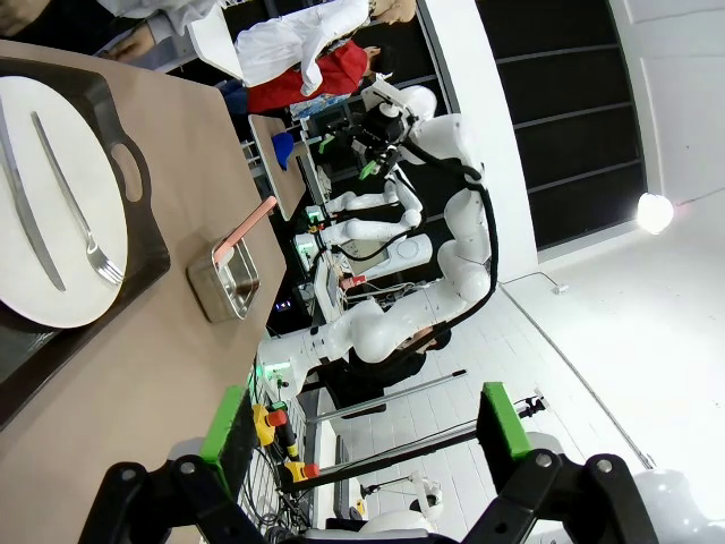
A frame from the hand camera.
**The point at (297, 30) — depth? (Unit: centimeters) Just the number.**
152

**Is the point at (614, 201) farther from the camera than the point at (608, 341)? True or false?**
True.

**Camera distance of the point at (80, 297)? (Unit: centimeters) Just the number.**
33

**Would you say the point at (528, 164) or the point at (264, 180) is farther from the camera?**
point at (528, 164)

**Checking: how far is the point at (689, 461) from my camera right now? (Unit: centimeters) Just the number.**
192

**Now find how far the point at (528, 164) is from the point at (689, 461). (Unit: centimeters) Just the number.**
380

